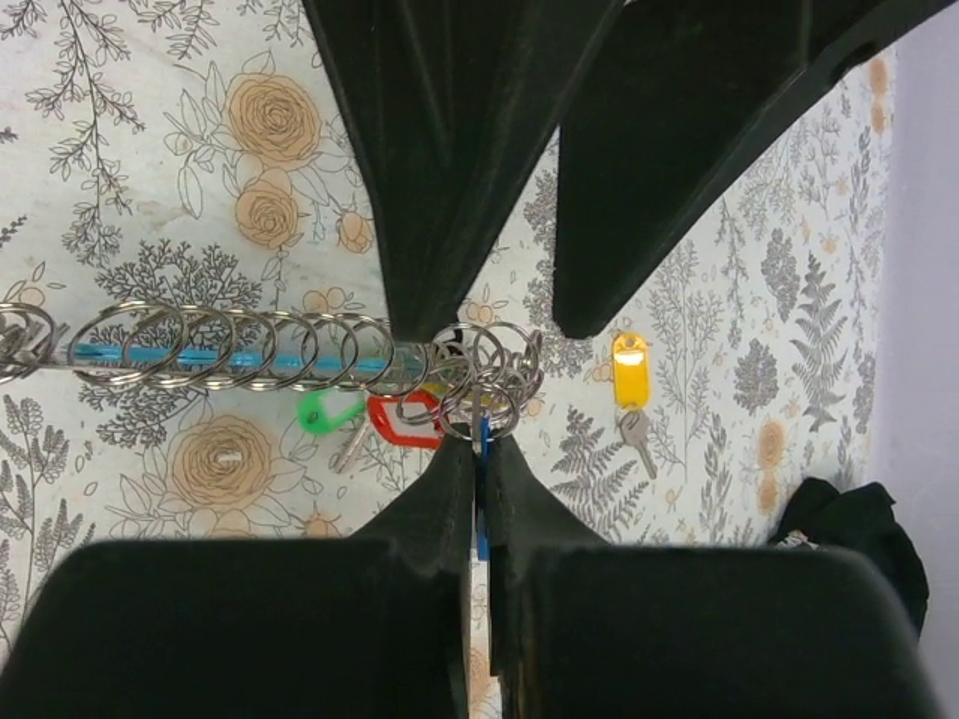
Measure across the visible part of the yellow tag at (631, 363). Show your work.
Physical span ≈ 4.8 cm
Opposite edges: (631, 333), (631, 409)
Apparent span = 409 - 333 = 76 px
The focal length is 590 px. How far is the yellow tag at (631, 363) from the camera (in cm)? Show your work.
Depth = focal length * physical span / apparent span = 590 * 4.8 / 76 = 37.3 cm
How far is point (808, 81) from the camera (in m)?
0.109
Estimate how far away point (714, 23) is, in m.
0.115
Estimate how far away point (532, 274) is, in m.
0.328
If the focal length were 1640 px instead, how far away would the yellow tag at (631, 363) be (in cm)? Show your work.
Depth = focal length * physical span / apparent span = 1640 * 4.8 / 76 = 103.6 cm
